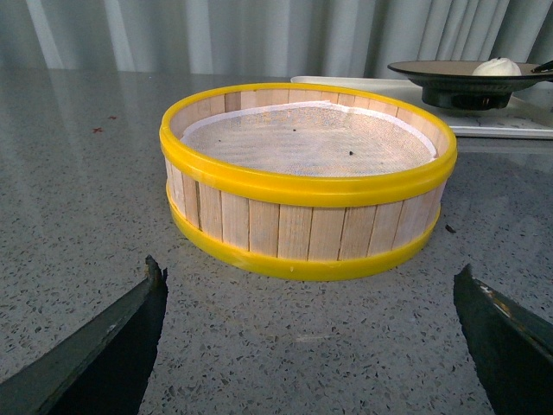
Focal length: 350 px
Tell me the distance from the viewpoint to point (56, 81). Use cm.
The camera is 61.1 centimeters from point (56, 81).
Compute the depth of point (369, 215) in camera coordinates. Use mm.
That's 189 millimeters.
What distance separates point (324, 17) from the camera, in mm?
Its depth is about 687 millimeters.
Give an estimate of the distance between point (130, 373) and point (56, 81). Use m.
~0.697 meters
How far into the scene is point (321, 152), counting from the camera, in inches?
Roughly 12.1 inches from the viewpoint.
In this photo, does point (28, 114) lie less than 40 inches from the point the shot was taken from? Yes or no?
yes
